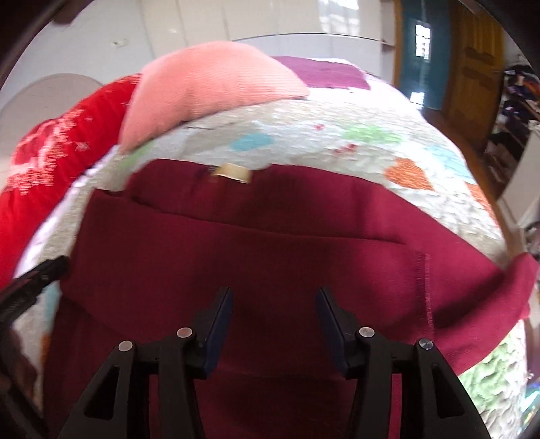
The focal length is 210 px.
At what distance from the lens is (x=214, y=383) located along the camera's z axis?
10.2cm

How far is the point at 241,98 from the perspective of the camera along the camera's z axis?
349mm

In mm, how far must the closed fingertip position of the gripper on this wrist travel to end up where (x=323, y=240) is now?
56

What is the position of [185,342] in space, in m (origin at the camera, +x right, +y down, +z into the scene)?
(-0.033, 0.040, 0.069)

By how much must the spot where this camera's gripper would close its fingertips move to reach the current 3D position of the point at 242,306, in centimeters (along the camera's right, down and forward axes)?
(-2.0, 0.7, 0.1)

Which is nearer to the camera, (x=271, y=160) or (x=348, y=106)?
(x=271, y=160)

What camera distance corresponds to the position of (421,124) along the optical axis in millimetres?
285

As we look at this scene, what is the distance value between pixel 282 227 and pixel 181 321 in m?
0.106

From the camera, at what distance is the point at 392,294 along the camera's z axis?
117mm

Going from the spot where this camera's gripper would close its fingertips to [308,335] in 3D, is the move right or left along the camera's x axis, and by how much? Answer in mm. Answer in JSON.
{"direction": "right", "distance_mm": 22}

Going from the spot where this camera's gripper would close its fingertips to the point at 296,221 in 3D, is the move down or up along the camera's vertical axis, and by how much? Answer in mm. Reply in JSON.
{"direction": "up", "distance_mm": 51}

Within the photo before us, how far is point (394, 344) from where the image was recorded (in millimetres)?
69

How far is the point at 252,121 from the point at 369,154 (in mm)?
204

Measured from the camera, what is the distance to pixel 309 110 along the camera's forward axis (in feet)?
1.073

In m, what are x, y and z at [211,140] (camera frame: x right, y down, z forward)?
(-0.095, -0.156, 0.294)

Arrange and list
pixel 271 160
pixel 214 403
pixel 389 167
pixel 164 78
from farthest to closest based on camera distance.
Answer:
1. pixel 164 78
2. pixel 271 160
3. pixel 389 167
4. pixel 214 403

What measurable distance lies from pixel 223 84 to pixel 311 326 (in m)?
0.415

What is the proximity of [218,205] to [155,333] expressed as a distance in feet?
0.419

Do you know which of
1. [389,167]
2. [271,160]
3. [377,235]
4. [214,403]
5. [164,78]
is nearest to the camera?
[214,403]

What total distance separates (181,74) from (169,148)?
16.5 cm

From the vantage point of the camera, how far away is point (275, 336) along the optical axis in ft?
0.386

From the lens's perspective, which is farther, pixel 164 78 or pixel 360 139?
pixel 164 78

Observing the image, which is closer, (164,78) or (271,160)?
(271,160)

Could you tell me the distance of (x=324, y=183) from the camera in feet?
0.610

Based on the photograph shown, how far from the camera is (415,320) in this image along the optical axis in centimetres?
10.2

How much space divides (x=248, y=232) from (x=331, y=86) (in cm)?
51.8

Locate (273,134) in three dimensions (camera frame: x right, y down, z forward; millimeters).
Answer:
(4, -154, 279)
